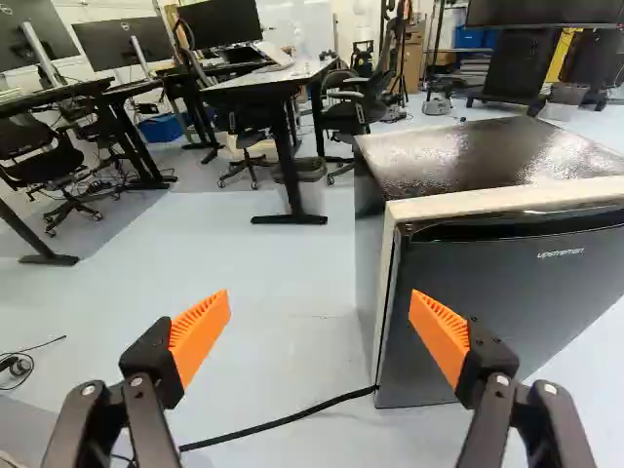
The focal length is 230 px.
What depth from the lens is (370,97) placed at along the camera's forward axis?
1.416 m

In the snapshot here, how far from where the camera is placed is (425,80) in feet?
14.324

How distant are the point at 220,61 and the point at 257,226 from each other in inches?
55.89

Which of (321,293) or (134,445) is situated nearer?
(134,445)

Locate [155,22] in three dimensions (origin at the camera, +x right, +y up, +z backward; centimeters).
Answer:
(-131.2, 174.1, -175.2)

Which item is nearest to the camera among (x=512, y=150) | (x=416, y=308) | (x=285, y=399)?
(x=416, y=308)

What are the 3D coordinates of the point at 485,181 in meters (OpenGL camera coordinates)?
(0.258, 0.099, -0.367)

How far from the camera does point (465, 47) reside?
3.707 meters

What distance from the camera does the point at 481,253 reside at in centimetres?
31.8

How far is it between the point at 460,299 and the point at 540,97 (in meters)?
4.116

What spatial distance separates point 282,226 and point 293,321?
758mm

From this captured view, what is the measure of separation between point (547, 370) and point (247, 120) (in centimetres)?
215.5

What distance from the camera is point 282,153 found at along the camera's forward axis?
1.259 m

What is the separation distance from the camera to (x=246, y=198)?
206.2cm

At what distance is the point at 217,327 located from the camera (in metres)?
0.164

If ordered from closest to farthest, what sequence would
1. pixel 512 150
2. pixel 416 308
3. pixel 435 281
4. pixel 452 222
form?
1. pixel 416 308
2. pixel 452 222
3. pixel 435 281
4. pixel 512 150

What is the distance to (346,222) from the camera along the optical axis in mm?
1615

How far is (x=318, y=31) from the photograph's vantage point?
375.3 cm

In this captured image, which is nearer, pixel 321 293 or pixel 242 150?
pixel 321 293

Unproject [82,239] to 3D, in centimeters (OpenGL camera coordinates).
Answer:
(-201.9, 4.2, -191.0)

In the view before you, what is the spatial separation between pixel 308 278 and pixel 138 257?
1.262 meters

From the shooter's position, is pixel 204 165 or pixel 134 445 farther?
pixel 204 165

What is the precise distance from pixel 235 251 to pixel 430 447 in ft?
4.486
